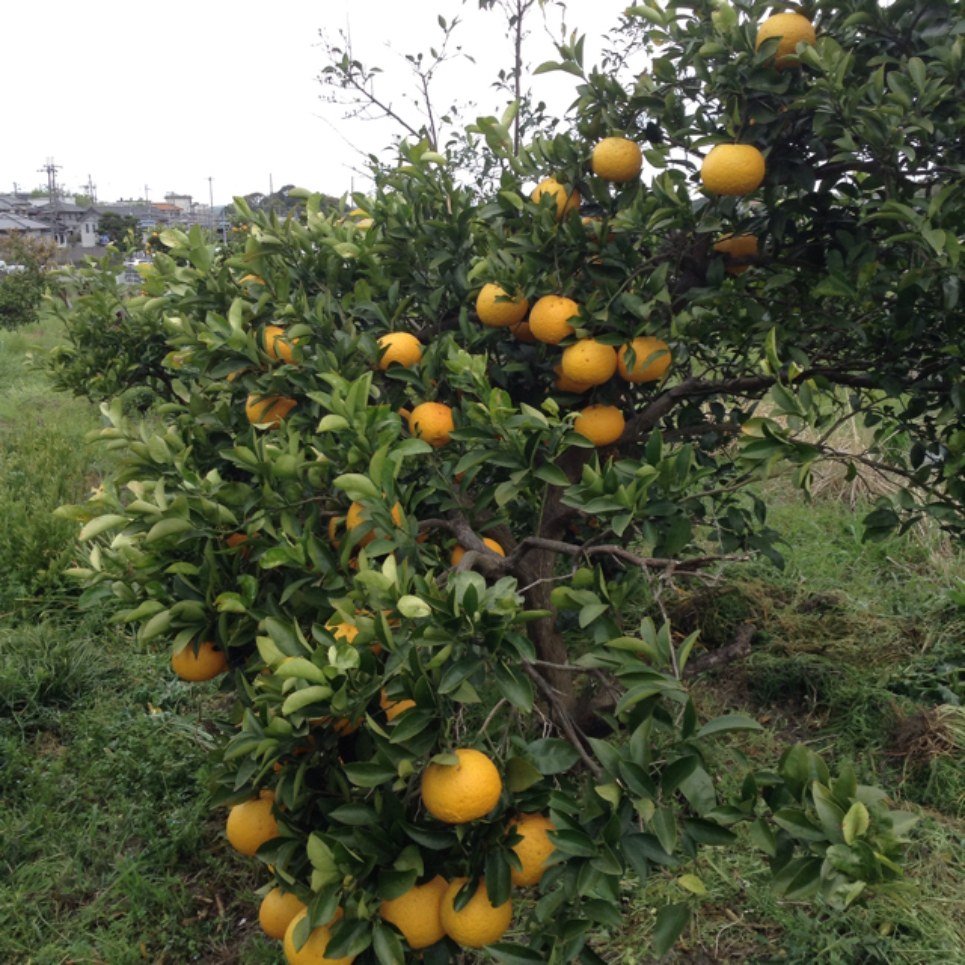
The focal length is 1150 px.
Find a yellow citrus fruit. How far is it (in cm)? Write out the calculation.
Pixel: (462, 787)
Edge pixels: (422, 802), (498, 771)
Span in pixels = sqrt((498 - 422)^2 + (802 - 771)^2) = 82 px
Physical span ≈ 9.8 cm
Distance from the camera = focal length * physical span / span in pixels = 1150 * 9.8 / 82 = 137.4 cm
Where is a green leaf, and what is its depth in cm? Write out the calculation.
Pixel: (727, 726)
Edge pixels: (697, 732), (756, 721)
Span in pixels = sqrt((756 - 697)^2 + (732 - 721)^2) = 60 px
Physical span ≈ 7.0 cm
Distance from the camera = focal length * physical span / span in pixels = 1150 * 7.0 / 60 = 134.2 cm
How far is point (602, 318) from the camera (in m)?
1.831
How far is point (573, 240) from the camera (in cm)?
190.3
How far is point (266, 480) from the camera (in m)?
1.684
